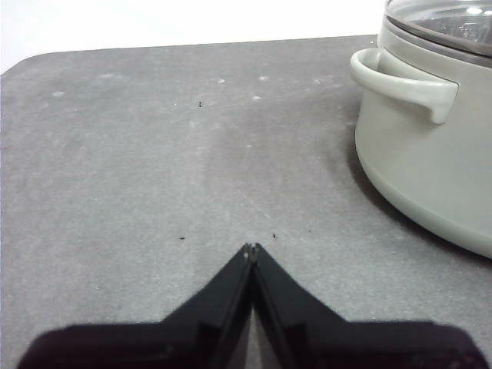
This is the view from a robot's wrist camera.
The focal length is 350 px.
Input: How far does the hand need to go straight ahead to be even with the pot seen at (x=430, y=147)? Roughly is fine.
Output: 10 cm.
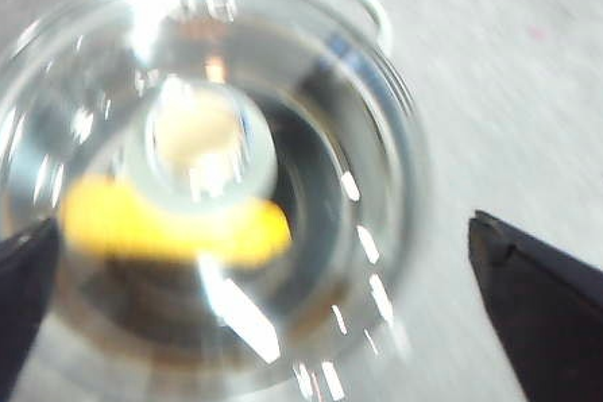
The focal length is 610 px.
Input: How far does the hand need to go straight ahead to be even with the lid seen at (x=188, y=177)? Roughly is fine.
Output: 12 cm.
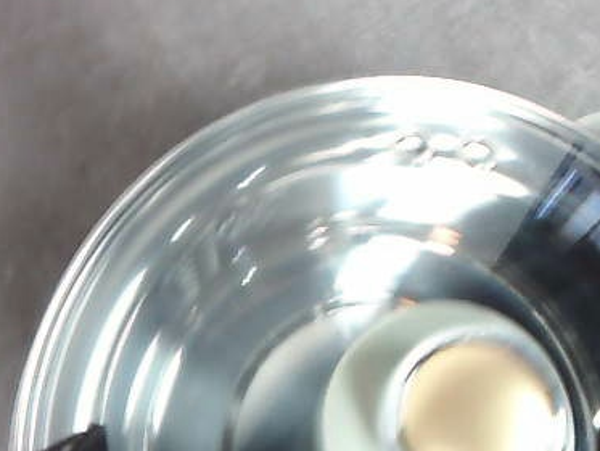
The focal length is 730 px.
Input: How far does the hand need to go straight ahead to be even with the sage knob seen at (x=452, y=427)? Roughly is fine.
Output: 4 cm.
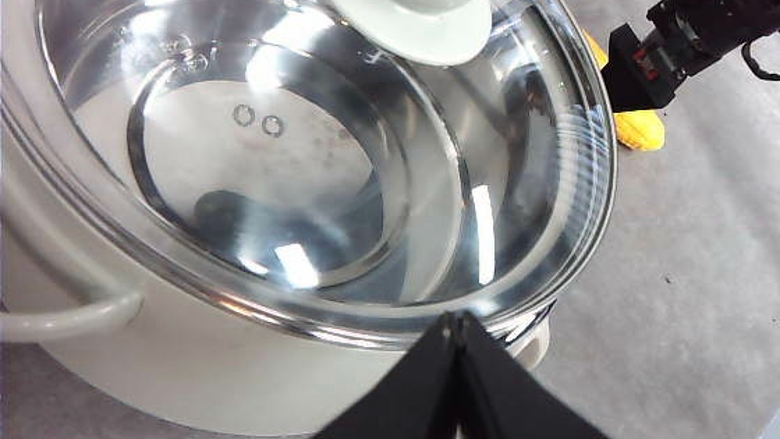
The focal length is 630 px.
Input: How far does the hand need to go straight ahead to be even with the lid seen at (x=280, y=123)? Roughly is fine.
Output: 19 cm.
